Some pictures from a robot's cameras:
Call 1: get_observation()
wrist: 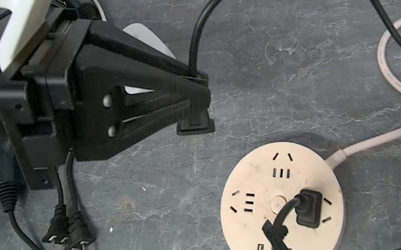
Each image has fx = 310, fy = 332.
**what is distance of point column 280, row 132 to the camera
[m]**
0.309 m

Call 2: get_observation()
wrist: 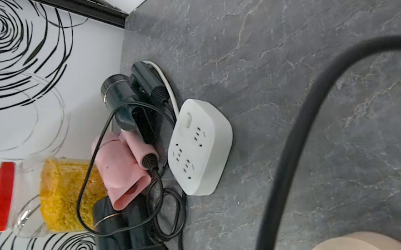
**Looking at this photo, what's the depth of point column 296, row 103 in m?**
0.281 m

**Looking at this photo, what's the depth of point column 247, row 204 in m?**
0.329 m

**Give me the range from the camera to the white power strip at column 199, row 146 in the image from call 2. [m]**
0.367 m

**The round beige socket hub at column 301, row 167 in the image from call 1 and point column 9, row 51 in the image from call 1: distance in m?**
0.213 m

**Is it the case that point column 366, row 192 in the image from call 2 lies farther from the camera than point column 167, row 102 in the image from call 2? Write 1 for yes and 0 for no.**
0

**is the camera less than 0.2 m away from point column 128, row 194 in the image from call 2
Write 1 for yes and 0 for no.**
0

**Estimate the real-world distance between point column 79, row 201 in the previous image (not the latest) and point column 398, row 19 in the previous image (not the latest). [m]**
0.409 m

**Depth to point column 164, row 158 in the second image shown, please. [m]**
0.513 m

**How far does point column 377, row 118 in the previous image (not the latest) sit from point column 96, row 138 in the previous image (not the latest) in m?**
0.240 m

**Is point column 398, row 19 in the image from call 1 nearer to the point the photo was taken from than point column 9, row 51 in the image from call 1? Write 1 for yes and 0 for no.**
0

